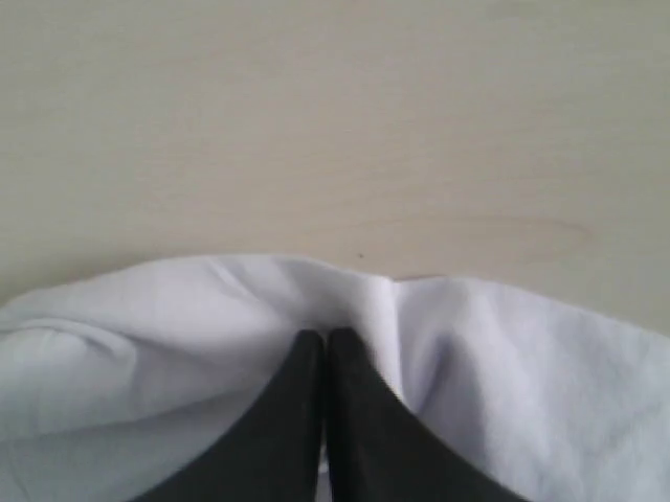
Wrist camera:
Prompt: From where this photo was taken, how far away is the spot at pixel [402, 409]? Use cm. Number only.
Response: 8.3

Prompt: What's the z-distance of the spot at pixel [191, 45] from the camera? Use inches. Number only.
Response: 5.8

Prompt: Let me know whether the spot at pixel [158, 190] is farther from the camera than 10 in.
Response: no

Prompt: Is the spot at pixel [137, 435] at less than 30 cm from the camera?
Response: yes

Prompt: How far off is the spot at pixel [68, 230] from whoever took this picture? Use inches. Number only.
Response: 5.8

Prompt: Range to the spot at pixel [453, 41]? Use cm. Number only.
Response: 13.0

